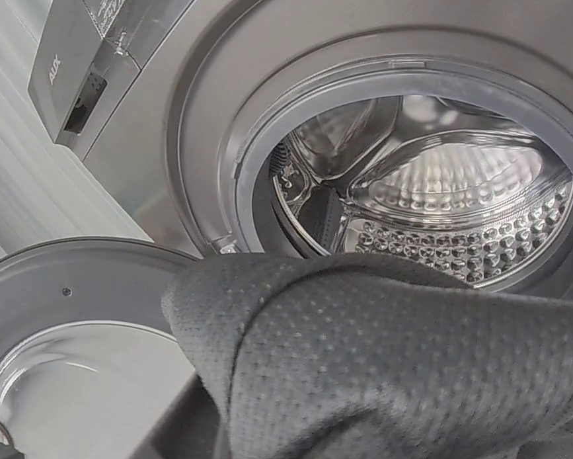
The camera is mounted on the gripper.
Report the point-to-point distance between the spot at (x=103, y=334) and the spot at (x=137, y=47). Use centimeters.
29.4 centimeters
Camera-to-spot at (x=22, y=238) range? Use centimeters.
248.2 centimeters
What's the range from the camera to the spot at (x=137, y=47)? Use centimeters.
22.9 centimeters
